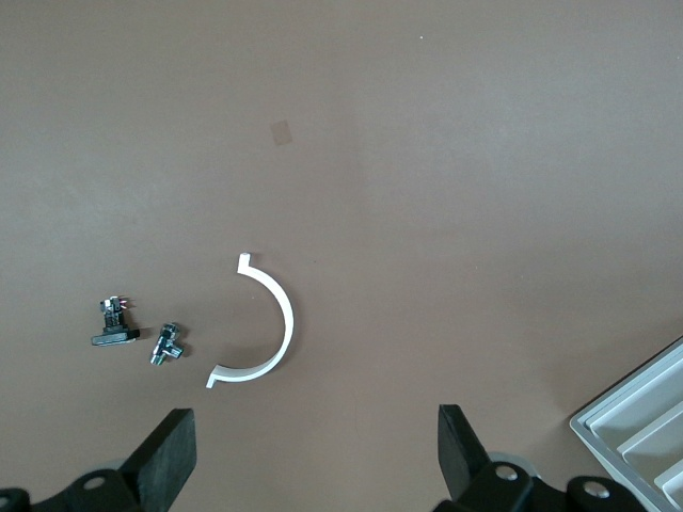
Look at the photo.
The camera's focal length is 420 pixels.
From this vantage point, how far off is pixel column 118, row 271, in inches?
22.4 in.
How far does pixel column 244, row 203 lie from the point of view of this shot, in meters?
0.552 m.
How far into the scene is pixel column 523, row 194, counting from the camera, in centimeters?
53.9 cm.
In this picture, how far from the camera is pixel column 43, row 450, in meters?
0.610 m.
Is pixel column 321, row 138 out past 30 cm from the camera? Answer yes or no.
Yes.
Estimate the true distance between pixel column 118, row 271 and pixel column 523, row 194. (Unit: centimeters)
55.7 cm.
